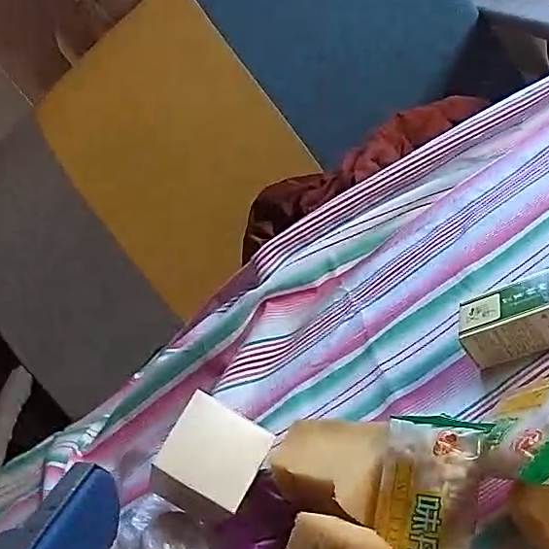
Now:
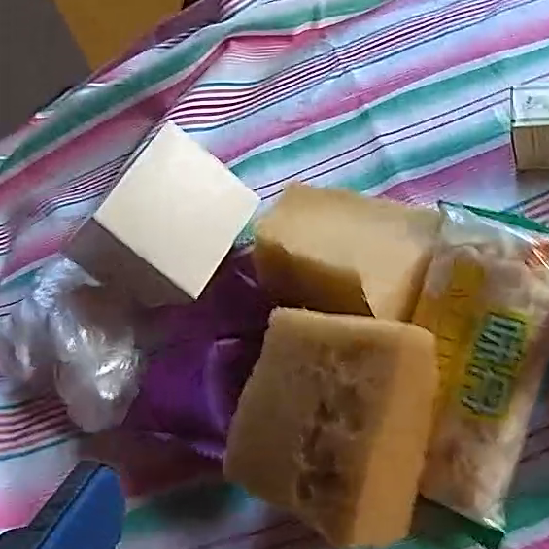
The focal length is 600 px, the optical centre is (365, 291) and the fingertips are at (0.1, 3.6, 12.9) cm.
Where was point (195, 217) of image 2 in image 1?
[225, 455]
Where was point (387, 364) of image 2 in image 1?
[331, 547]
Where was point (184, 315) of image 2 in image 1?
[237, 526]
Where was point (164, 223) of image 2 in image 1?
[206, 463]
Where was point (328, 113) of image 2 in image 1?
[343, 351]
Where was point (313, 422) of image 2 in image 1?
out of view
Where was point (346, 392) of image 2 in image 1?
out of view
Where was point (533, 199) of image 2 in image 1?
[493, 391]
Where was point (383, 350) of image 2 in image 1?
[328, 537]
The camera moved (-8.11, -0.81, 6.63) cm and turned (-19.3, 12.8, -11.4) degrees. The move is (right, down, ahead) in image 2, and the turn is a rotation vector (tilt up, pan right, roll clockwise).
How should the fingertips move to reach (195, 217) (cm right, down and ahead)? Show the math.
Same point in image 1: (225, 455)
Lens distortion: small
With the camera's turn undone = (225, 455) rotated by (19.3, -12.8, 11.4) degrees = (67, 208)
Parallax in x = 67 - 195 = -128 px
Pixels from centre = 67 - 365 = -298 px
Depth = (focal length × move right - pixels from centre × move ahead) / parallax = (600 × (-8.11) - (-298) × 6.63) / (-128) = (-4866 - (-1975.74)) / (-128) = -2890.26 / (-128) = 22.6 cm
Right of the camera ≈ -6.6 cm
Down from the camera ≈ -2.9 cm
From the fingertips = (right, down, depth) - fingertips = (-6.6, -2.9, 22.6) - (0.1, 3.6, 12.9) = (-6.7, -6.5, 9.7) cm
Between the fingers? no
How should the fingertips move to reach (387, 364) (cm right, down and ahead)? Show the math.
Same point in image 1: (331, 547)
Lens distortion: noticeable, but triangulation still works here
With the camera's turn undone = (331, 547) rotated by (19.3, -12.8, 11.4) degrees = (171, 313)
Parallax in x = 171 - 387 = -216 px
Pixels from centre = 171 - 365 = -194 px
Depth = (focal length × move right - pixels from centre × move ahead) / parallax = (600 × (-8.11) - (-194) × 6.63) / (-216) = (-4866 - (-1286.22)) / (-216) = -3579.78 / (-216) = 16.6 cm
Right of the camera = (x - centre x) × depth / focal length = (387 - 365) × 16.6 / 600 = 0.6 cm
Down from the camera = (y - centre y) × depth / focal length = (364 - 291) × 16.6 / 600 = 2.0 cm
From the fingertips = (right, down, depth) - fingertips = (0.6, 2.0, 16.6) - (0.1, 3.6, 12.9) = (0.5, -1.6, 3.7) cm
Between the fingers? no
